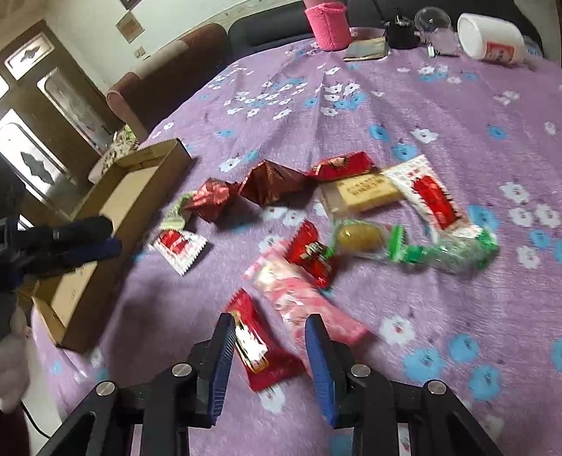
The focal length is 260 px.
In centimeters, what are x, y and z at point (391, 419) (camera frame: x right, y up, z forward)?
(3.1, -5.0, 5.0)

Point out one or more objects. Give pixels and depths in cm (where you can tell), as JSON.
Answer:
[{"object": "red snack packet", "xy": [261, 351], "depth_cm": 13.9}, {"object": "pink packet", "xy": [301, 304], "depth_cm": 14.0}, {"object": "box", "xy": [132, 197]}]

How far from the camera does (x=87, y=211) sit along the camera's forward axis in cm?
37.5

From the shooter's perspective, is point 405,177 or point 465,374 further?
point 405,177

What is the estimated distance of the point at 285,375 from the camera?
13.4 cm

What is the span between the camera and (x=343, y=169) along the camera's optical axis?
20.1cm

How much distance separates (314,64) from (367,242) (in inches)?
16.83

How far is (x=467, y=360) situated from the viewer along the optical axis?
0.332 feet

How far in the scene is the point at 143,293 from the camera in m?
0.224

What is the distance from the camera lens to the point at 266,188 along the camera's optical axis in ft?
0.716

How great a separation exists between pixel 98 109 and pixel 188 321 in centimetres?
361.6

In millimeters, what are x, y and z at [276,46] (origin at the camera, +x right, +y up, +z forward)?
(-14, 1114, 1301)

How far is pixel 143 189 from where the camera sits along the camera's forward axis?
0.279m

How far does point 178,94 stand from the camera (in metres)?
1.359

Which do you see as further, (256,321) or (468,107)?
(468,107)

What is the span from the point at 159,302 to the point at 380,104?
307mm

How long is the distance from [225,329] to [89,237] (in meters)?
0.112
